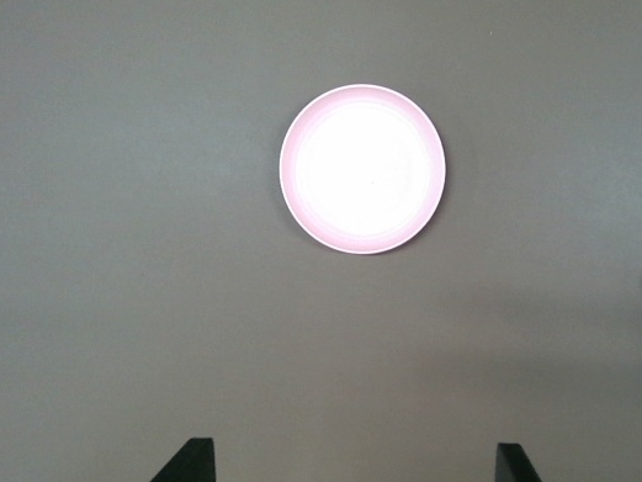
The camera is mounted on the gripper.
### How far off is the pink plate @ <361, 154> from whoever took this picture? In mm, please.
The camera is 581 mm from the pink plate @ <361, 154>.

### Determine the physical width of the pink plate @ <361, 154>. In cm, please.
Maybe 19.6 cm.

